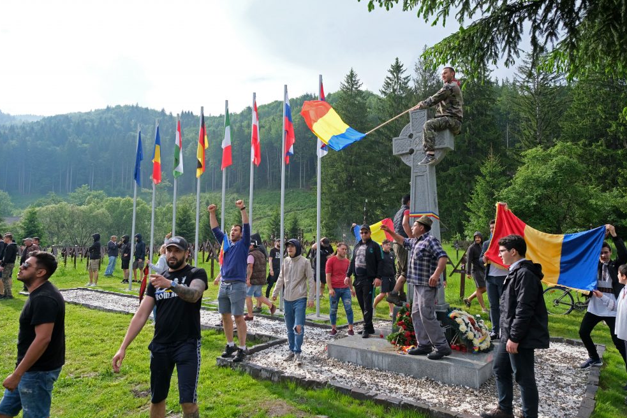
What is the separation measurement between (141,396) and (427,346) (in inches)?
152

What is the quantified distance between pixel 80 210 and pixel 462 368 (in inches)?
2800

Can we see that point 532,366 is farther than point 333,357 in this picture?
No

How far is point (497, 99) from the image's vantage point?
36276 mm

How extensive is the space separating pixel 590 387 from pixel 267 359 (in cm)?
438

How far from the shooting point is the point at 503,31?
20.6 feet

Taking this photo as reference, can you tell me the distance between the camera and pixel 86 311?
10.4 m

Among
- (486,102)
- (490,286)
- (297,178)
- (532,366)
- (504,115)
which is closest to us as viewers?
(532,366)

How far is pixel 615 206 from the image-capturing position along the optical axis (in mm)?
24691

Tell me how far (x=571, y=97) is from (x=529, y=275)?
39836mm

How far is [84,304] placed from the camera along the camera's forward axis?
11305mm

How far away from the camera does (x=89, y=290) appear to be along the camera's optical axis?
47.9ft

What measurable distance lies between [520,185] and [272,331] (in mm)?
20732

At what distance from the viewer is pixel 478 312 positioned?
9.97m

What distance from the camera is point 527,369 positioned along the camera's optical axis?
3794 millimetres

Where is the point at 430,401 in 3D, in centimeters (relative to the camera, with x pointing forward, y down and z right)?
(464, 222, 136)

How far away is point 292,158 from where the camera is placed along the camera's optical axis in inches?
2922

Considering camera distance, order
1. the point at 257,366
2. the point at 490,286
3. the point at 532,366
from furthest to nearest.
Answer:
the point at 490,286 > the point at 257,366 > the point at 532,366

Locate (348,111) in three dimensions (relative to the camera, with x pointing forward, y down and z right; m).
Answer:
(37.69, -9.19, 3.32)

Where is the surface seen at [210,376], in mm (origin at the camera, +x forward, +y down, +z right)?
(5625, 2345, -1432)

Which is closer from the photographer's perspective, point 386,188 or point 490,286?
point 490,286

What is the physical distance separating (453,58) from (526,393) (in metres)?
5.18

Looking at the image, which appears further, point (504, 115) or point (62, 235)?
point (62, 235)
